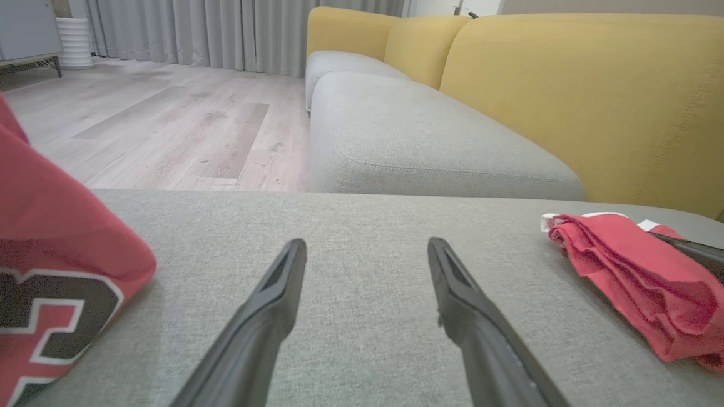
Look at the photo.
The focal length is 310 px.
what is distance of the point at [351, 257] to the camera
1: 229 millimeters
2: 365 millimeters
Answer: 1: 229 millimeters
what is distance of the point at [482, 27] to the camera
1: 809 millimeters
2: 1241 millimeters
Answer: 2: 1241 millimeters
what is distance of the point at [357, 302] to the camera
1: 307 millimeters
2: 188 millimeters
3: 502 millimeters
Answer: 2: 188 millimeters
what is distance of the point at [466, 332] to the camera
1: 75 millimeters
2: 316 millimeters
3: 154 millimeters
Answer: 1: 75 millimeters
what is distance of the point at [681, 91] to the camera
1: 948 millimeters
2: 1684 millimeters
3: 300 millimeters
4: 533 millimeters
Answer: 4: 533 millimeters
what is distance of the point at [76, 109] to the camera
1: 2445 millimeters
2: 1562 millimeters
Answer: 2: 1562 millimeters
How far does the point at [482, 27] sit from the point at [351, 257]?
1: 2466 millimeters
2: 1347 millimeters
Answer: 2: 1347 millimeters
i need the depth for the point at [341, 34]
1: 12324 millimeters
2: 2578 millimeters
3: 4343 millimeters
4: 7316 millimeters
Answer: 2: 2578 millimeters
